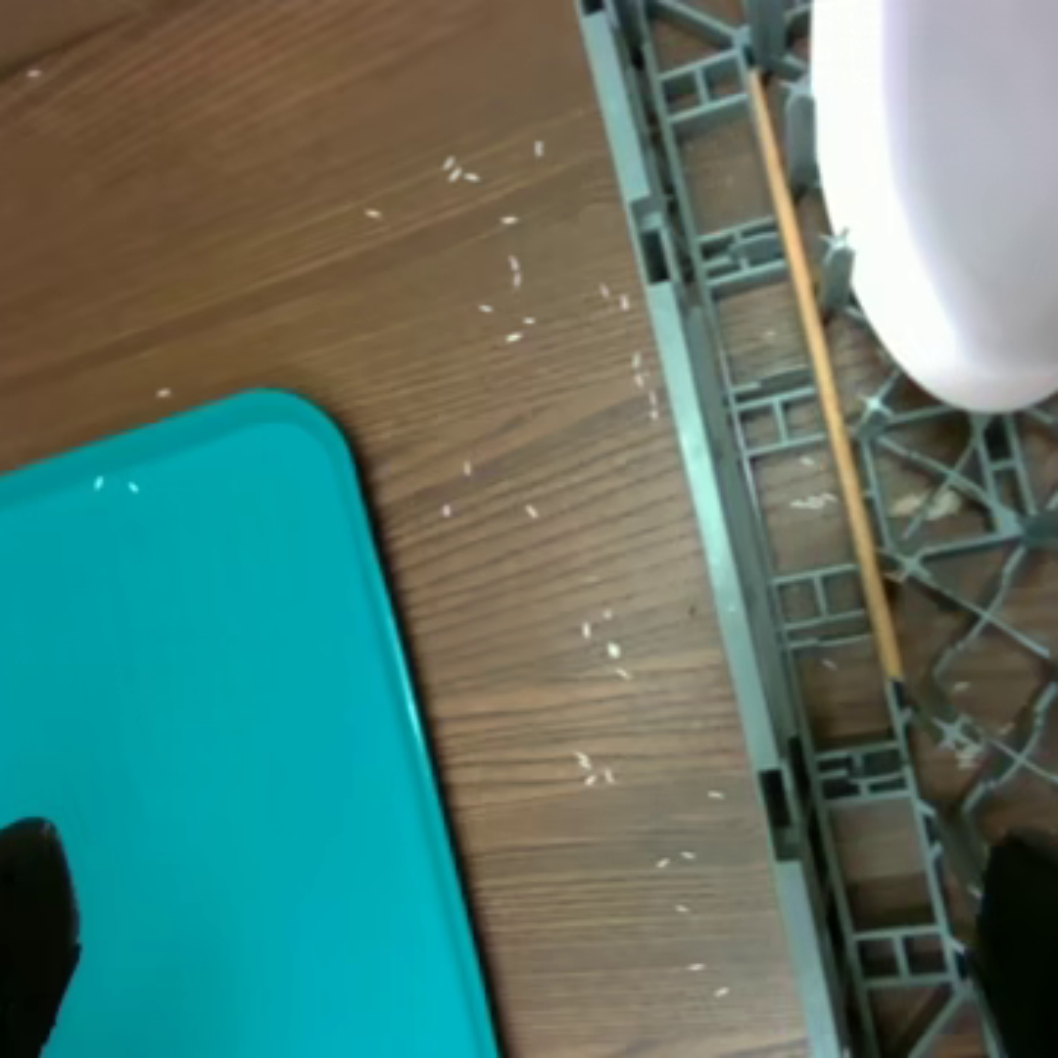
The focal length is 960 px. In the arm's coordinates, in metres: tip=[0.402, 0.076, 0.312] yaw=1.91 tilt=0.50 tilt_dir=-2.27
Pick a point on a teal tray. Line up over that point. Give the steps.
Teal tray: at (142, 662)
Going straight down, the gripper lands at: (709, 633)
Offset right in the image ≈ -0.293 m
Offset up in the image ≈ -0.038 m
Image right, in the arm's axes = (cos(yaw), sin(yaw)) = (cos(1.91), sin(1.91)) = (-0.333, 0.943)
Image up, in the arm's axes = (-sin(yaw), cos(yaw)) = (-0.943, -0.333)
Move = offset right × image right + offset up × image up = -0.293 × (-0.333, 0.943) + (-0.038) × (-0.943, -0.333) = (0.133, -0.264) m
Goal = tip + move = (0.402, 0.076) + (0.133, -0.264) = (0.535, -0.188) m
Distance to move = √(0.133² + (-0.264)²) = 0.296 m
Already lined up (within 0.02 m)? 0.296 ≥ 0.02, so no
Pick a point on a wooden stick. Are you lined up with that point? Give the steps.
Wooden stick: at (756, 83)
Going straight down, the gripper lands at: (709, 633)
Offset right in the image ≈ 0.011 m
Offset up in the image ≈ 0.208 m
Image right, in the arm's axes = (cos(yaw), sin(yaw)) = (cos(1.91), sin(1.91)) = (-0.333, 0.943)
Image up, in the arm's axes = (-sin(yaw), cos(yaw)) = (-0.943, -0.333)
Move = offset right × image right + offset up × image up = 0.011 × (-0.333, 0.943) + 0.208 × (-0.943, -0.333) = (-0.200, -0.059) m
Goal = tip + move = (0.402, 0.076) + (-0.200, -0.059) = (0.202, 0.017) m
Distance to move = √((-0.200)² + (-0.059)²) = 0.209 m
Lined up (within 0.02 m)? 0.209 ≥ 0.02, so no
